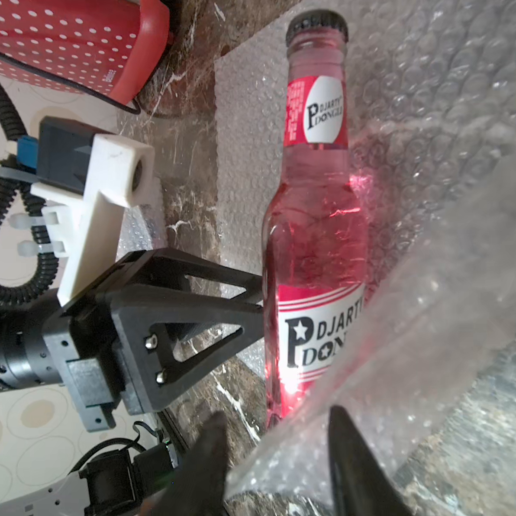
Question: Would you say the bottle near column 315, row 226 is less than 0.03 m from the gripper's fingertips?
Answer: No.

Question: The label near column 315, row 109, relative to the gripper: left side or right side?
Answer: Right.

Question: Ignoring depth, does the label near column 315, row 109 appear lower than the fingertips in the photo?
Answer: No.

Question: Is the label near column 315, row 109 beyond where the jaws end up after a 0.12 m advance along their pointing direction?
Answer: No.

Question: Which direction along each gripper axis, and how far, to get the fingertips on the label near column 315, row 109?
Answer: 0.014 m to the right, then 0.085 m up, then 0.067 m forward.

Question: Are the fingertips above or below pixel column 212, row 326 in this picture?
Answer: Below.

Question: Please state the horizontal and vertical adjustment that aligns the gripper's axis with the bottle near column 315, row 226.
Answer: 0.015 m to the right, then 0.044 m up.

